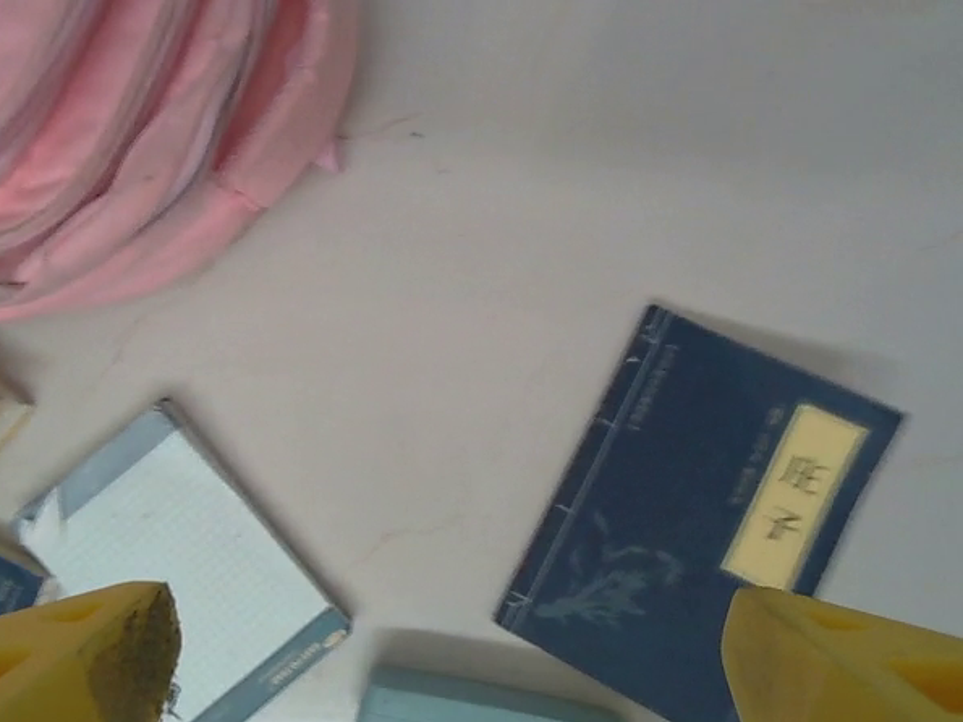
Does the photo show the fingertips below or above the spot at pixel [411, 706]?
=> above
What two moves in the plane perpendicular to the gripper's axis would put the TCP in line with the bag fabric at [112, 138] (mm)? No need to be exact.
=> left 141 millimeters, then up 47 millimeters
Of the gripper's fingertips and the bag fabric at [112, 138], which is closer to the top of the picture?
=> the bag fabric at [112, 138]
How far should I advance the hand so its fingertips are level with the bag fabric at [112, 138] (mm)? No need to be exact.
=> approximately 211 millimeters
